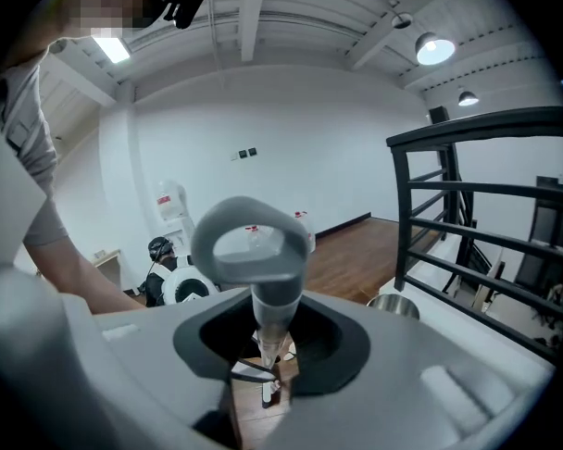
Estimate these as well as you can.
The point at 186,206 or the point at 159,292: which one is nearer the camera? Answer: point at 159,292
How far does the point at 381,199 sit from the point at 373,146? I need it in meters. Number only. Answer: 0.93
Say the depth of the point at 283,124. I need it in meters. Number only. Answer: 1.53
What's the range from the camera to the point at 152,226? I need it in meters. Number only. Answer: 1.30
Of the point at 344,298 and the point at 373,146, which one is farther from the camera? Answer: point at 373,146
